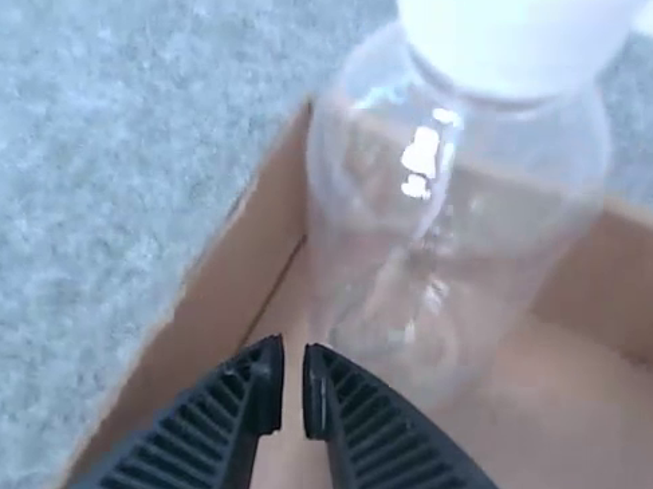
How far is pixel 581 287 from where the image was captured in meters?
0.14

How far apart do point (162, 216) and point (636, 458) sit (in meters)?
0.15

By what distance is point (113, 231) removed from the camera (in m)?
0.18

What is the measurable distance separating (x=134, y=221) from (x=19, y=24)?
0.10 meters

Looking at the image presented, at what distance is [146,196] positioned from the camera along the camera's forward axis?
188 millimetres

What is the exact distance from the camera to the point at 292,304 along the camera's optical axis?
16.1 centimetres

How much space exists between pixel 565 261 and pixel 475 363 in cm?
3.7

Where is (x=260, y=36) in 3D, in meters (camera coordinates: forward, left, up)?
(0.225, 0.024, 0.076)

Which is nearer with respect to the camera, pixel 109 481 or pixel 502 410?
pixel 109 481

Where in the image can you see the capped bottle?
(459,204)

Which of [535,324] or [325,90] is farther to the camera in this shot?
[325,90]

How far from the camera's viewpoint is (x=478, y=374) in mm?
159

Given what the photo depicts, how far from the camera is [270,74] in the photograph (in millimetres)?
216

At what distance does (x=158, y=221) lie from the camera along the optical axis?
183mm

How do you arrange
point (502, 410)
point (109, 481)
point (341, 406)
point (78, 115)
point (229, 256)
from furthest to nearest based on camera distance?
point (78, 115) > point (502, 410) > point (229, 256) > point (341, 406) > point (109, 481)

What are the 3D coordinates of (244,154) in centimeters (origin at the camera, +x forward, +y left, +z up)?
(19.7, 2.6, 2.9)

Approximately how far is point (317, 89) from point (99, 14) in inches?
3.44

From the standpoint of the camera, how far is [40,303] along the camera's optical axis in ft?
0.55
